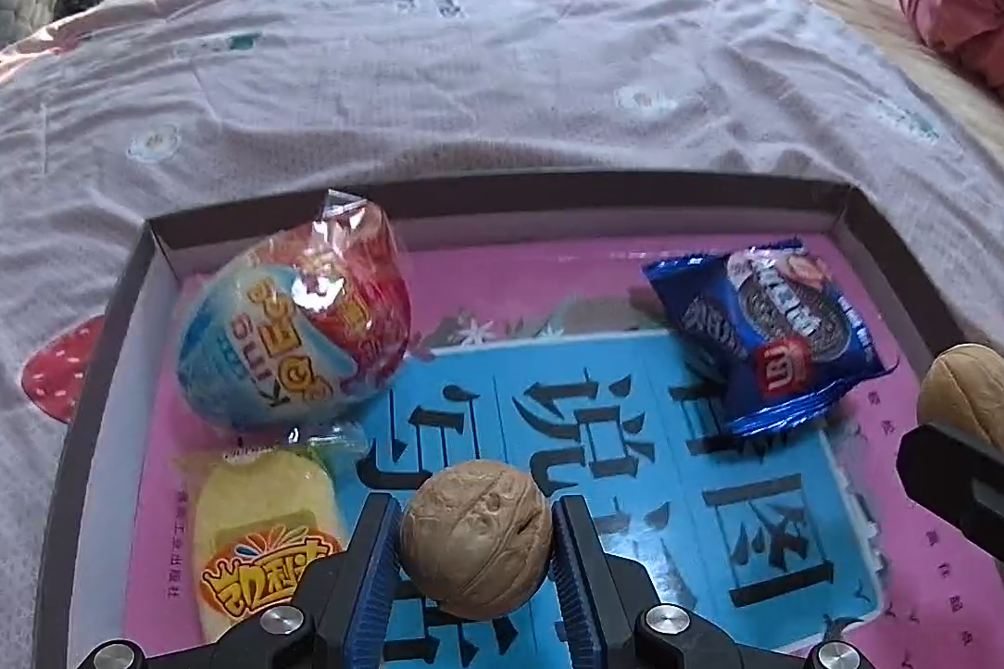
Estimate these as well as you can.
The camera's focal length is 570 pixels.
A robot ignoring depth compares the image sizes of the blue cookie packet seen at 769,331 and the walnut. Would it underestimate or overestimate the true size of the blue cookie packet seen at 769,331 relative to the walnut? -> underestimate
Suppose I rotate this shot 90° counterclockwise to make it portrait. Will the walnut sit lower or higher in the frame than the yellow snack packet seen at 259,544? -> higher
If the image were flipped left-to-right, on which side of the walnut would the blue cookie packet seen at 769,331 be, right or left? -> left
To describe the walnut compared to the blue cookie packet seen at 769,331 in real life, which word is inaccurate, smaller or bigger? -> bigger
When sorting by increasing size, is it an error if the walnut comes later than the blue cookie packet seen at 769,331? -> yes
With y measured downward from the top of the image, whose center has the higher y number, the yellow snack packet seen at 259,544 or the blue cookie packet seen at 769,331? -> the yellow snack packet
